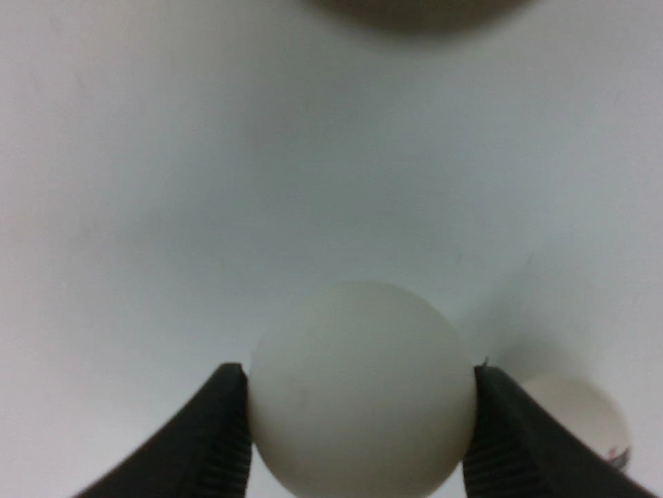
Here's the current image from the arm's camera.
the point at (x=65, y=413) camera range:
17.9 centimeters
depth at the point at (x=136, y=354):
18.1 centimeters
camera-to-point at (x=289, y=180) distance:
18.6 centimeters
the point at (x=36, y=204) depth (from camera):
17.5 centimeters
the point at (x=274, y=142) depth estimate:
18.5 centimeters
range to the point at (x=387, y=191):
19.1 centimeters
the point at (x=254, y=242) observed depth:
18.5 centimeters
